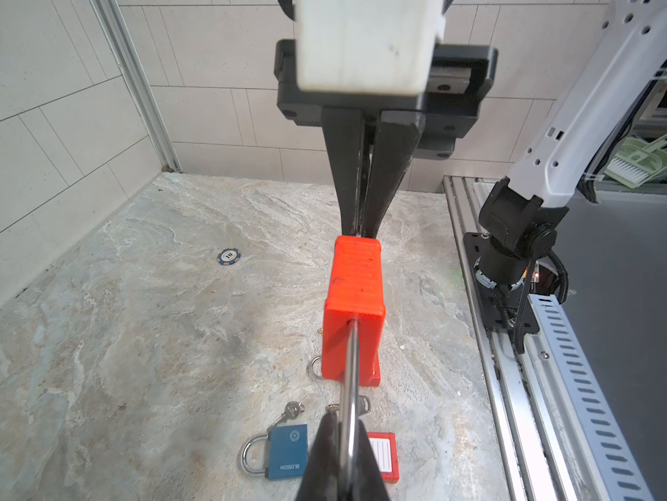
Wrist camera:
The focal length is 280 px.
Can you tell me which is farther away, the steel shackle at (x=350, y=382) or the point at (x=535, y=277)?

The point at (x=535, y=277).

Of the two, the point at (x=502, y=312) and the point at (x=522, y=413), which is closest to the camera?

The point at (x=522, y=413).

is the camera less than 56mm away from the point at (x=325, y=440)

No.

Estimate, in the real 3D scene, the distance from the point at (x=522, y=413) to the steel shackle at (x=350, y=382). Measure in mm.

345mm.

